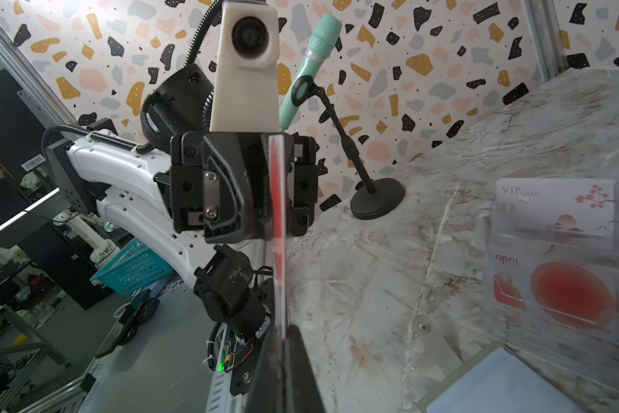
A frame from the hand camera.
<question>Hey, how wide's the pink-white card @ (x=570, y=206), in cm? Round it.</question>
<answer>About 5 centimetres, judging by the image.</answer>
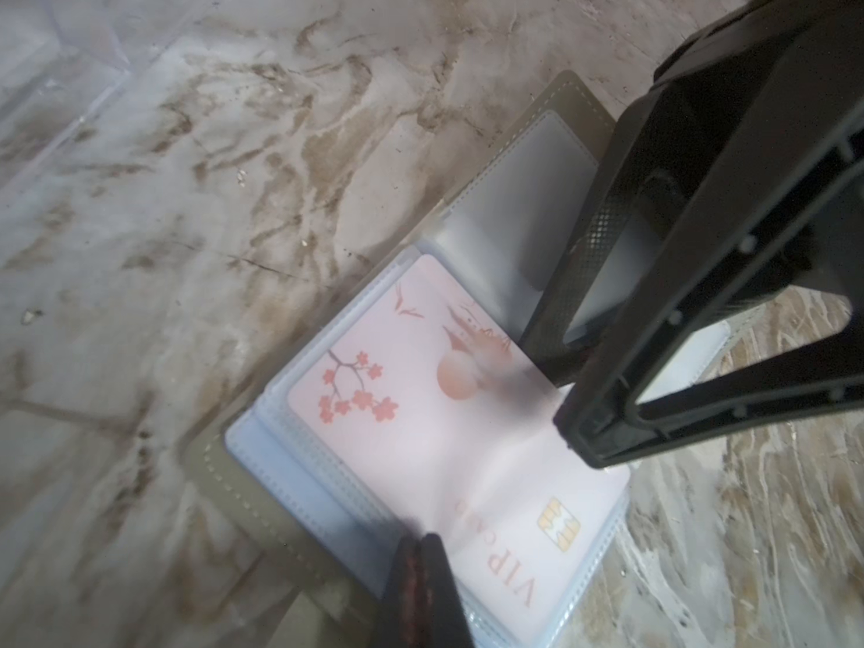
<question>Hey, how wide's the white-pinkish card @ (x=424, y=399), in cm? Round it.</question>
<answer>About 5 centimetres, judging by the image.</answer>
